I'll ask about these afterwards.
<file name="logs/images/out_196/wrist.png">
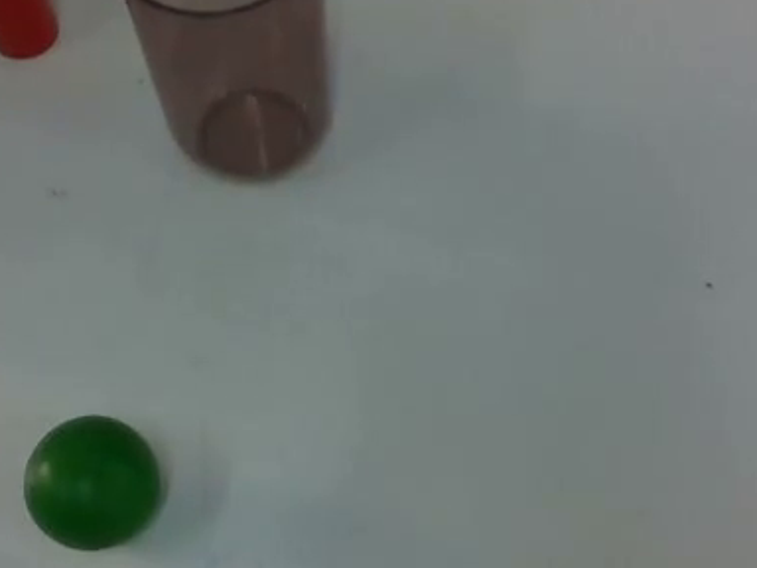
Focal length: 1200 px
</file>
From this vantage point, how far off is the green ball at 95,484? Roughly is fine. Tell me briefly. Approximately 383 millimetres.
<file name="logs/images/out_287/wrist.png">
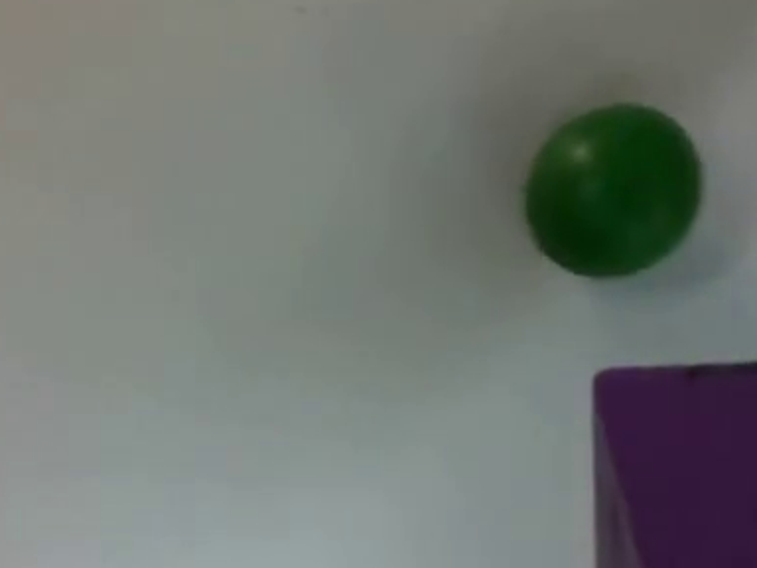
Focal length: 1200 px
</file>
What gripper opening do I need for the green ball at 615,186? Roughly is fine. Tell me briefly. About 43 millimetres.
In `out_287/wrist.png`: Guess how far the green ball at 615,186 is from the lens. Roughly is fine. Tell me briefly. Maybe 298 millimetres.
